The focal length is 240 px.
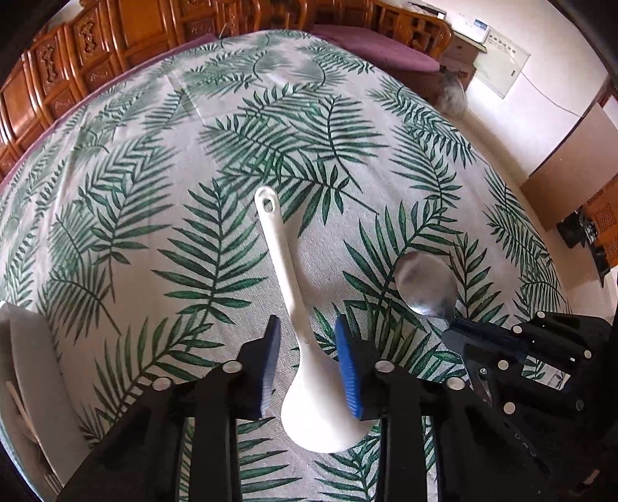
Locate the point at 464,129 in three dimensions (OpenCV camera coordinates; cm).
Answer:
(101.0, -87.0, 111.9)

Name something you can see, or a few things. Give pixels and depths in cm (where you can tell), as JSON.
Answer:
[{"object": "leaf-print tablecloth", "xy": [154, 193], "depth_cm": 16.3}, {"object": "white plastic rice spoon", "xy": [287, 270], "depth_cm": 14.7}, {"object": "metal spoon", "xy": [425, 282], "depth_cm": 14.6}, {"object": "white dish", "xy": [31, 367]}]

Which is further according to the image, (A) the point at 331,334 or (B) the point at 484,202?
(B) the point at 484,202

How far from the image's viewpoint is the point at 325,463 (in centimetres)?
10.6

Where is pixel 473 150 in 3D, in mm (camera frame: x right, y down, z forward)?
(215, -148, 229)

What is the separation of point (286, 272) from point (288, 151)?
0.109 m

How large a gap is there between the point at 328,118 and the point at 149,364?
0.264m

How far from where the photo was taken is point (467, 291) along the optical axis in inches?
6.11

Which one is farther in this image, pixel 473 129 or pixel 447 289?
pixel 473 129

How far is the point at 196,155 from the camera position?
18.0 centimetres

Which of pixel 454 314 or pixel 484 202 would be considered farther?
pixel 484 202

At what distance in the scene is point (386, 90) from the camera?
255mm

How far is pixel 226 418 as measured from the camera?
5.5 centimetres

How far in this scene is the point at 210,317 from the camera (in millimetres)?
134

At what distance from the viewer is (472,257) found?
167 mm

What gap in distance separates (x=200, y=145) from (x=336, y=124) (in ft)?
0.439

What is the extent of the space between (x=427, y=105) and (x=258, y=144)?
0.258m

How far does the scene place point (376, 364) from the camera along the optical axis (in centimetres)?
8.2
